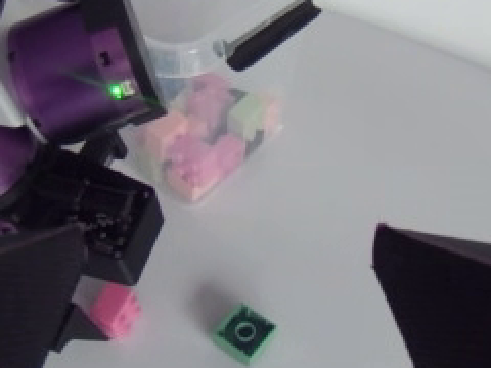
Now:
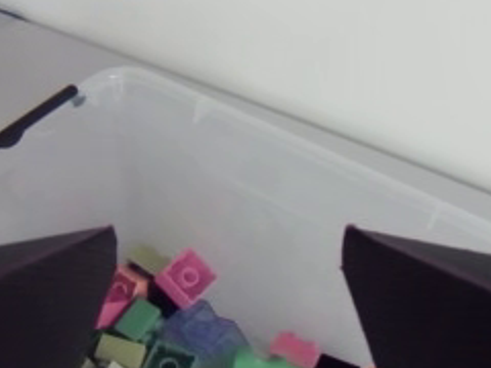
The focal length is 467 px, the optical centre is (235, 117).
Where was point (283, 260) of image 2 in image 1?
[200, 9]
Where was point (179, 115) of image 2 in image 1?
out of view
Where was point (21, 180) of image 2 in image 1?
out of view
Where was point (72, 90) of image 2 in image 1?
out of view
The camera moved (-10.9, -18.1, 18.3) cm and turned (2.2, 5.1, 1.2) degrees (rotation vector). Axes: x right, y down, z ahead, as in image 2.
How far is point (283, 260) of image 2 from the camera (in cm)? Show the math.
Same point in image 1: (200, 9)
Lens distortion: too large to triangulate
Depth ≈ 28.0 cm
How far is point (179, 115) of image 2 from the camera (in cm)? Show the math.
Same point in image 1: out of view, so can't triangulate
Depth ≈ 27.2 cm
